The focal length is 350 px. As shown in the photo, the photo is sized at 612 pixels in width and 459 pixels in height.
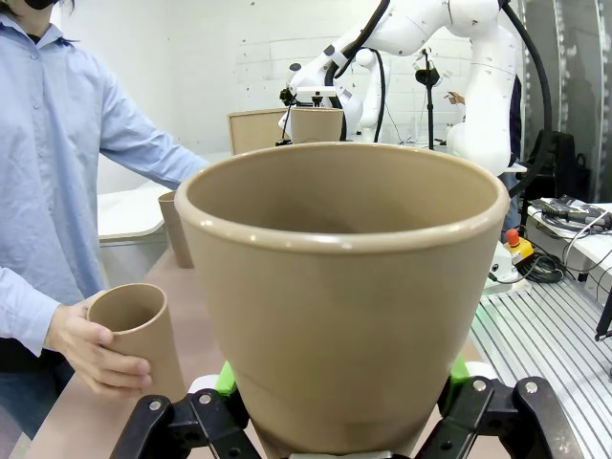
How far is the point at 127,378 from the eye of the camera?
0.967ft

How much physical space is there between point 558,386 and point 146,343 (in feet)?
2.183

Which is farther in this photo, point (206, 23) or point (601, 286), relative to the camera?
point (206, 23)

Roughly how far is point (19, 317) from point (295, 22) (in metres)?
3.327

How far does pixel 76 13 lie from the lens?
1382 millimetres

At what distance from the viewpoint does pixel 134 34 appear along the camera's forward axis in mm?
2096

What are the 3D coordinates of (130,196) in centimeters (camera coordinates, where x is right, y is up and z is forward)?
(-82.0, 18.3, 146.0)

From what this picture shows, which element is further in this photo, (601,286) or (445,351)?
(601,286)

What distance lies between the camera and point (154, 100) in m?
2.540

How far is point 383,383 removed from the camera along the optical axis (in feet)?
0.245

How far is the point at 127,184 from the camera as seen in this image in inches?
85.92

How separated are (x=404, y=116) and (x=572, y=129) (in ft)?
5.739

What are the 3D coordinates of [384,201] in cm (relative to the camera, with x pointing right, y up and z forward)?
(2.8, 1.2, 12.2)

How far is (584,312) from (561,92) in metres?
3.129

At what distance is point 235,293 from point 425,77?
2.142 m

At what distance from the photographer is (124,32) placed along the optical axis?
6.419 feet

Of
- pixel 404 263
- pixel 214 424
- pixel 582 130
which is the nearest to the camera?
pixel 404 263

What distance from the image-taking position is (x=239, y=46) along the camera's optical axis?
9.667 ft

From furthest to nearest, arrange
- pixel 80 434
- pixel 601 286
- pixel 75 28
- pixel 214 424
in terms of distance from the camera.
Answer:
1. pixel 75 28
2. pixel 601 286
3. pixel 80 434
4. pixel 214 424

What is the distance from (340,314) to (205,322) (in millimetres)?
538

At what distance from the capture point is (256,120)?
6.788 ft

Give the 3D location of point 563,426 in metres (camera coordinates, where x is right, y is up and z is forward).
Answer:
(0.069, -0.051, 0.064)

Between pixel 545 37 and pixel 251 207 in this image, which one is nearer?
pixel 251 207
